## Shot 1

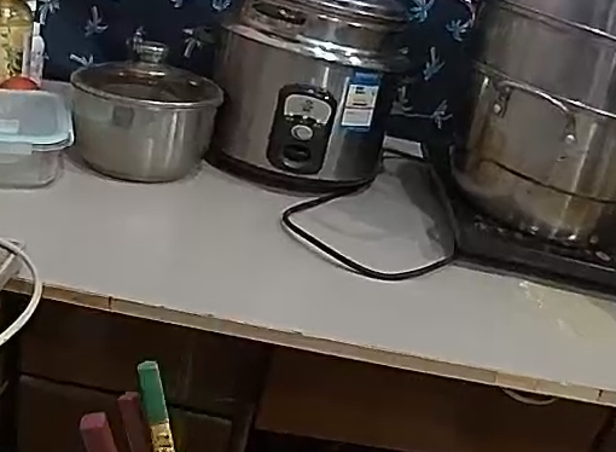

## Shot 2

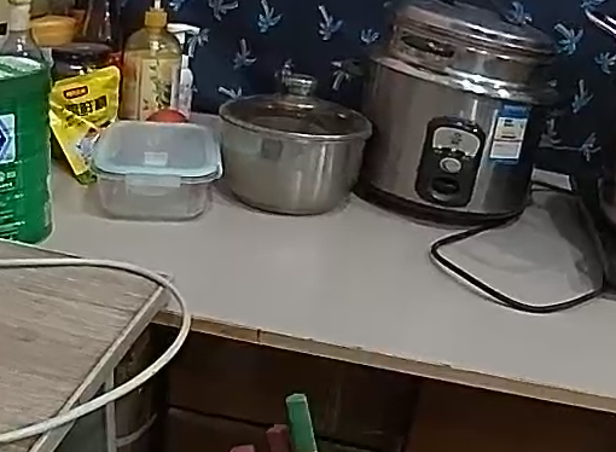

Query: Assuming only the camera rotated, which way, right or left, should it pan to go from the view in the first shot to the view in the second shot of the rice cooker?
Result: left
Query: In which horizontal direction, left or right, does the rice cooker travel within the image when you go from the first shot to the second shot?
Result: right
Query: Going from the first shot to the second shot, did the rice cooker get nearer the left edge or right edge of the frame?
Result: right edge
